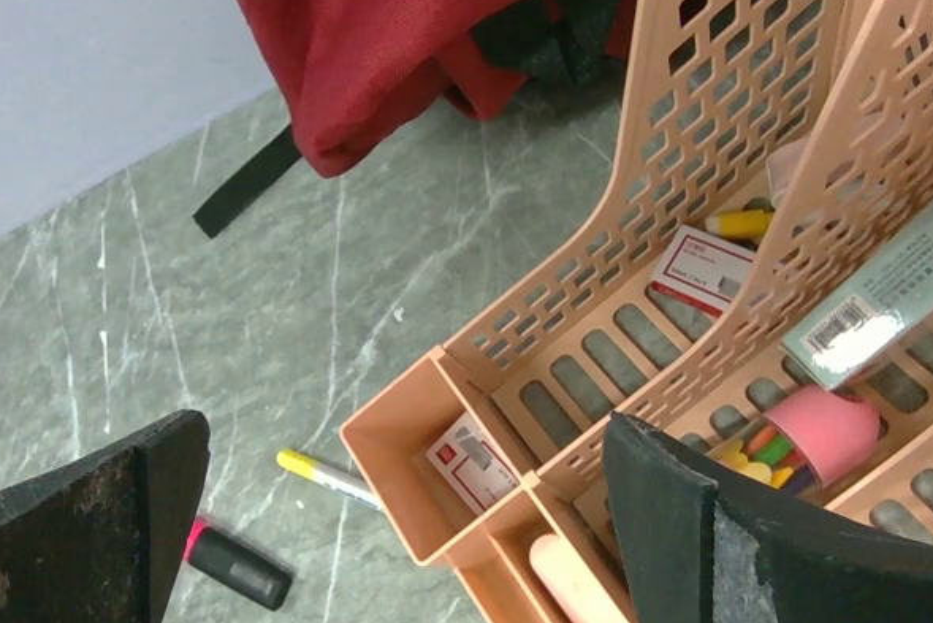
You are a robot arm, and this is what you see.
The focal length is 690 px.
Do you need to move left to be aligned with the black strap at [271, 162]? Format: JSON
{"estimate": true}
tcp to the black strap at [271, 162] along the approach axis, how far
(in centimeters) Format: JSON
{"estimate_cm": 38.3}
